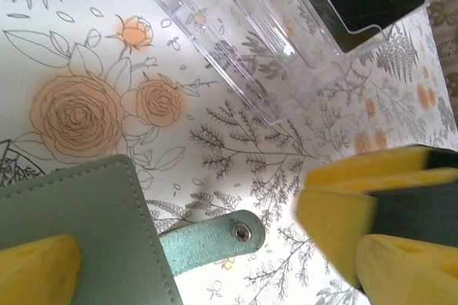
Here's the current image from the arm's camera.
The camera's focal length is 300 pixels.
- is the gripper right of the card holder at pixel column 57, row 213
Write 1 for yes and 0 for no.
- 1
